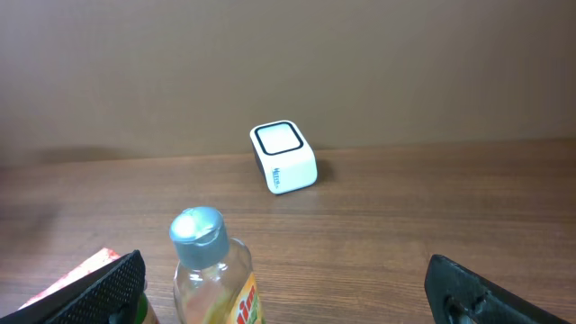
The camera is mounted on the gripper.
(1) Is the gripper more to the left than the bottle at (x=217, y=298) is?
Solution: no
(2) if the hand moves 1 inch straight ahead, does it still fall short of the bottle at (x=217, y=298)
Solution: yes
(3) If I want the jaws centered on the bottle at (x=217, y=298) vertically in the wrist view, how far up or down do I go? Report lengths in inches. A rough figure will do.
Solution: down 3 inches
